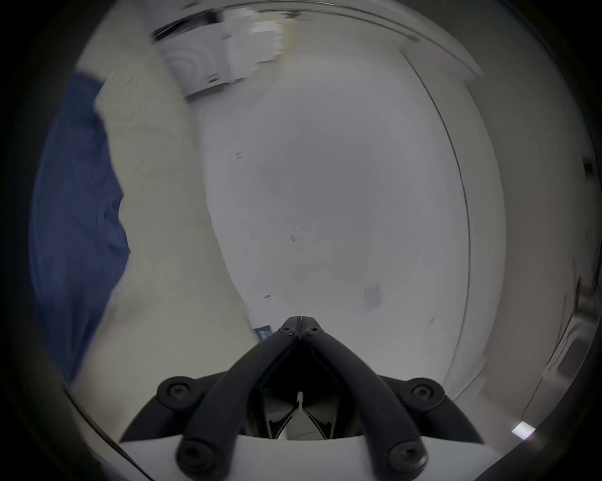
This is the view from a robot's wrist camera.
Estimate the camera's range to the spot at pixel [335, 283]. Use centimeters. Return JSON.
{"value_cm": 129.7}
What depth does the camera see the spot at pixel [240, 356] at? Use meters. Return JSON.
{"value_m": 0.777}
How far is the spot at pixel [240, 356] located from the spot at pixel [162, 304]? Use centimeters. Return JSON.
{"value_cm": 63.8}
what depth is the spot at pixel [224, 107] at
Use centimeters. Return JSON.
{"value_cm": 97.0}
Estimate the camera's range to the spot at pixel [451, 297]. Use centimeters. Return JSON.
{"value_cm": 172.5}
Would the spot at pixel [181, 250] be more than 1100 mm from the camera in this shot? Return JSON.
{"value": false}
